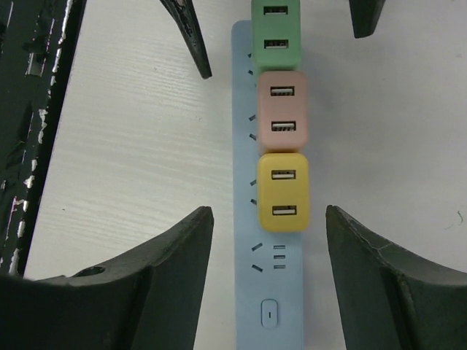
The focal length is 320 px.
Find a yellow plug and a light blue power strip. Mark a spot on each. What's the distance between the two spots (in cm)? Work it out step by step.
Yellow plug: at (282, 178), depth ≈ 15.9 cm
Light blue power strip: at (267, 251), depth ≈ 20.2 cm
Difference across the image ≈ 4.8 cm
Depth difference = 20.2 - 15.9 = 4.3 cm
Straight-line distance = √(difference across the image² + depth difference²) = √(4.8² + 4.3²) = 6.4 cm
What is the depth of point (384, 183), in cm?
23.6
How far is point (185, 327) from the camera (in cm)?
10.2
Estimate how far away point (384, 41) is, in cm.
23.8
